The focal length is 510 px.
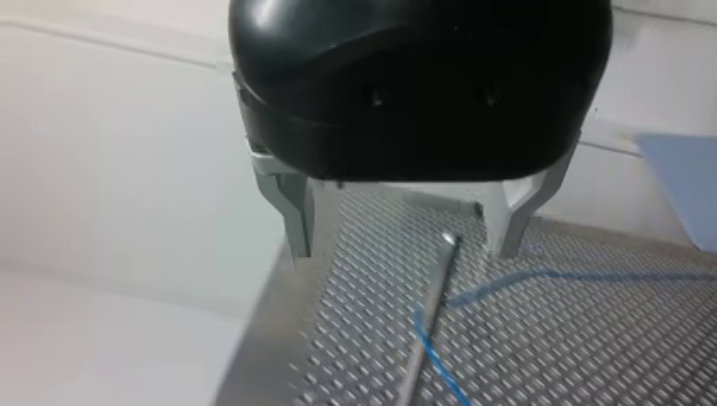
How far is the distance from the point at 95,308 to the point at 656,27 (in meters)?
1.650

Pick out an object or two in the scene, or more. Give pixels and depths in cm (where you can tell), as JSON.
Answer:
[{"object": "blue cable", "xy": [437, 362]}, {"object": "upright post", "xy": [428, 322], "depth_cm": 32.4}]

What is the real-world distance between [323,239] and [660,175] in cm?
86.2

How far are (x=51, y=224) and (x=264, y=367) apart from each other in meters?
1.288

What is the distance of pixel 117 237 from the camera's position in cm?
142.2

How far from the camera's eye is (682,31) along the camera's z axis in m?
1.302

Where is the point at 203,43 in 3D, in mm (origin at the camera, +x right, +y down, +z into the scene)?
(-395, -433, 1268)

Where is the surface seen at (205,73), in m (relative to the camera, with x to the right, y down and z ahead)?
(-0.371, -0.340, 1.203)

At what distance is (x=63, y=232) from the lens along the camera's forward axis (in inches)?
56.09

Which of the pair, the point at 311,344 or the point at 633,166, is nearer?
the point at 311,344

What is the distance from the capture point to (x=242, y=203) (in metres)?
1.351

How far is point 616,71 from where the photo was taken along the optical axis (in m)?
1.362

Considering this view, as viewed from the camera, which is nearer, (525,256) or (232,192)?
(525,256)

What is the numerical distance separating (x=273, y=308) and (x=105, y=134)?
1043mm

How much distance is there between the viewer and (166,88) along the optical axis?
4.018ft

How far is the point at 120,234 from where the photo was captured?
4.644 ft

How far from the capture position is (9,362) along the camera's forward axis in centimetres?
118.5
